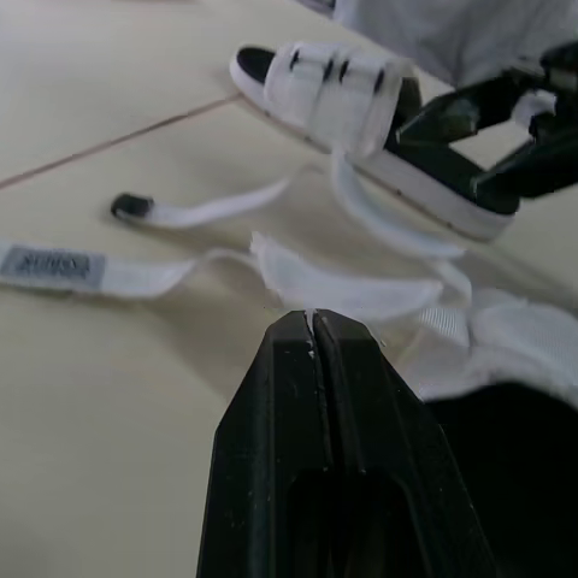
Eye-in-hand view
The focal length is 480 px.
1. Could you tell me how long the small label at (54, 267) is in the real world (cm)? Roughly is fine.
It's about 4 cm long.
